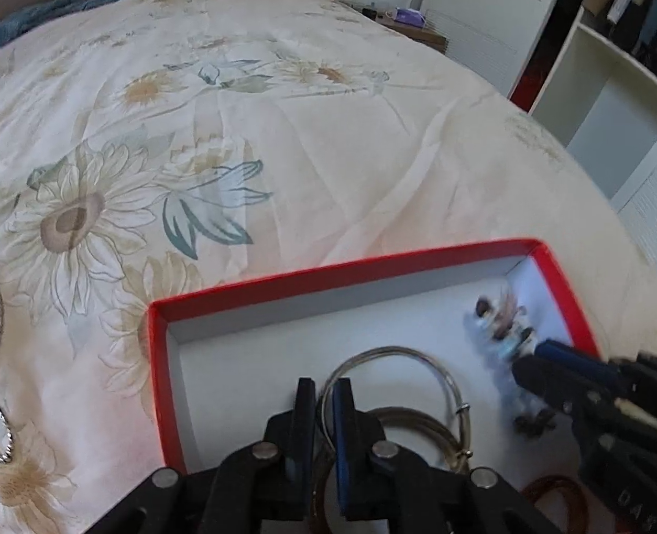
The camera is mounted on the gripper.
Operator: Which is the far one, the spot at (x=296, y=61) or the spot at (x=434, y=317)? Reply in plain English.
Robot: The spot at (x=296, y=61), it's more distant.
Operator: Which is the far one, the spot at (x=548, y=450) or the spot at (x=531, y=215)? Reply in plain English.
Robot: The spot at (x=531, y=215), it's more distant.
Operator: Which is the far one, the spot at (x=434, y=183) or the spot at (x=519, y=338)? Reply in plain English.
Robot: The spot at (x=434, y=183), it's more distant.
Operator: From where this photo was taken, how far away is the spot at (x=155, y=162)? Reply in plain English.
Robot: Approximately 7.4 inches.
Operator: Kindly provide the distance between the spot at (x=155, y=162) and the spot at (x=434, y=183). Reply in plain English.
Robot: 7.6 inches or so.
